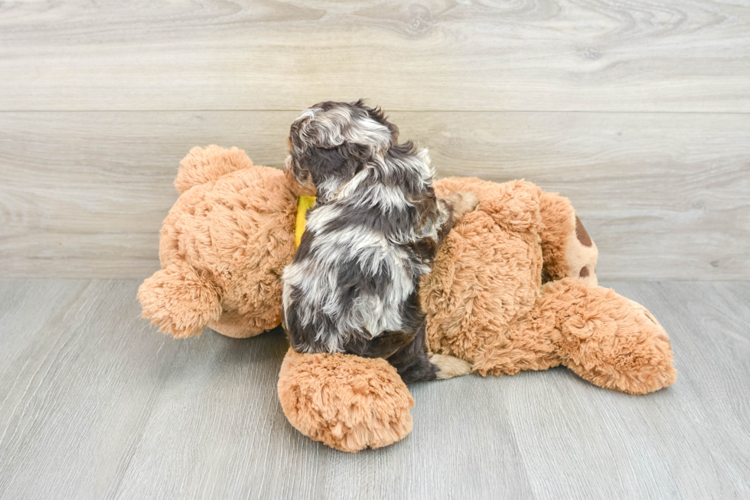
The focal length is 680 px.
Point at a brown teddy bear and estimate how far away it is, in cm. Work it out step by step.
Position in the image: (463, 299)
Edge pixels: (161, 260), (666, 333)
Apparent size = √((666 - 161)² + (333 - 260)²) = 510 px
True size ≈ 52.0 cm
Depth = focal length × true size / apparent size = 680 × 52.0 / 510 = 69.3 cm
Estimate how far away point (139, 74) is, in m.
0.784
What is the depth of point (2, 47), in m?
0.779
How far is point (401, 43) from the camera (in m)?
0.762
